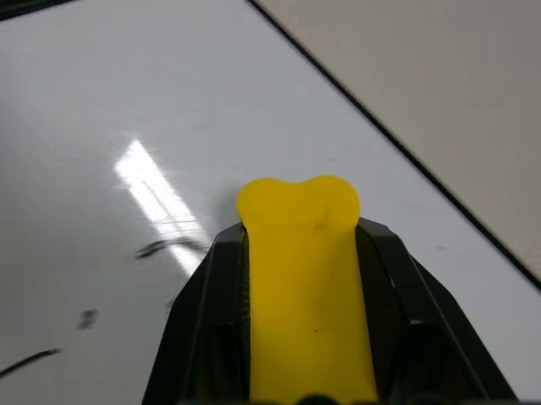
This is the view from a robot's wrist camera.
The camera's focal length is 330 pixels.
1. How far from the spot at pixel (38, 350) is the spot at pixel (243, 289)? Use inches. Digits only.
3
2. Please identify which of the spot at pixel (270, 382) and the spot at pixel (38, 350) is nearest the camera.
spot at pixel (270, 382)
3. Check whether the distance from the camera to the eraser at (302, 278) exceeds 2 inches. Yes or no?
yes
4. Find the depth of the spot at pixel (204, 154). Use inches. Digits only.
5
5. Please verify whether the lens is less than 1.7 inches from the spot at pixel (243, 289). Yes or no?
no
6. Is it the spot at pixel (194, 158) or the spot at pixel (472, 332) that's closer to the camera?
spot at pixel (472, 332)
